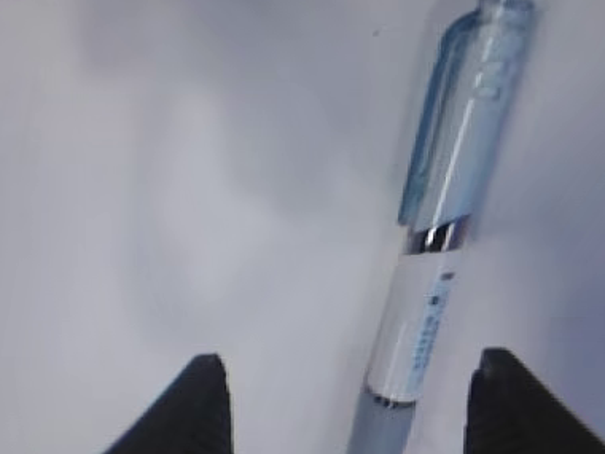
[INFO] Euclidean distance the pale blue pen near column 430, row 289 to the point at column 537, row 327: 2.7 centimeters.
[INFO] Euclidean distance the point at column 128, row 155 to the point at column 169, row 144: 1.1 centimeters.
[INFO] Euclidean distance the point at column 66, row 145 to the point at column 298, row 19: 6.3 centimeters.
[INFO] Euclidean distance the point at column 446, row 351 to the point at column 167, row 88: 8.5 centimeters.
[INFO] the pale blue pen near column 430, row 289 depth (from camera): 15.9 centimeters.
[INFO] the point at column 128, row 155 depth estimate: 18.2 centimeters.
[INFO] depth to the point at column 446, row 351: 17.2 centimeters.
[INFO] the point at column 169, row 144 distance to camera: 17.9 centimeters.
